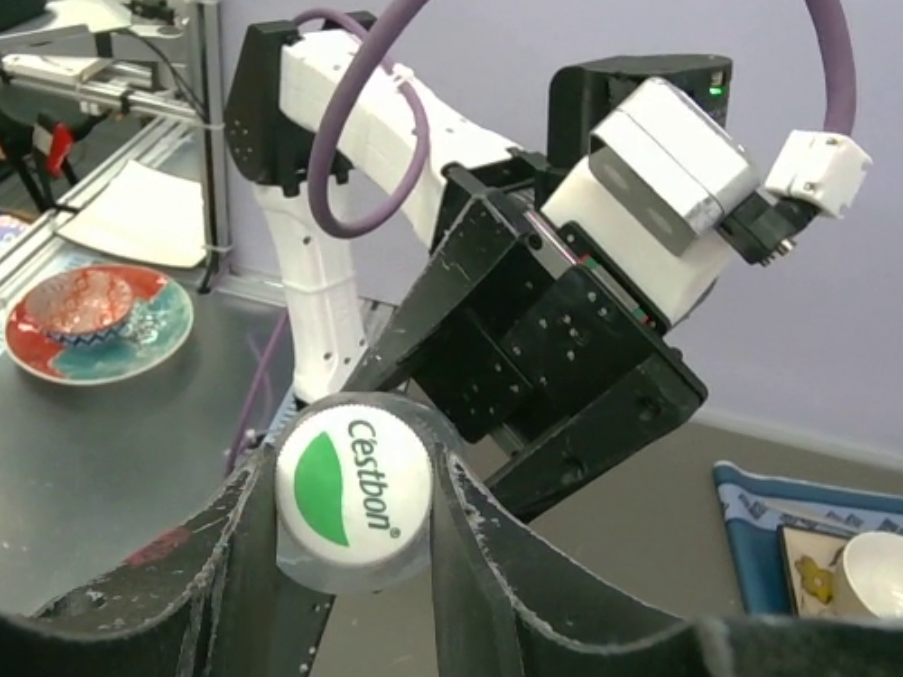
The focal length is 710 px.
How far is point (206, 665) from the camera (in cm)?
7.3
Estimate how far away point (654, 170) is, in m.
0.189
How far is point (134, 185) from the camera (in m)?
1.086
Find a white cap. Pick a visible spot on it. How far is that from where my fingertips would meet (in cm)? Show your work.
Where the fingertips would meet: at (359, 466), depth ≈ 14.9 cm
White cap: at (354, 477), depth ≈ 13.9 cm
Ahead = object depth − fingertip depth = 13.9 − 14.9 = -1.0 cm
Right of the fingertips ≈ -0.1 cm
Down from the fingertips ≈ 0.1 cm
Total distance = √(ahead² + right² + down²) = √((-1.0)² + (-0.1)² + 0.1²) = 1.0 cm
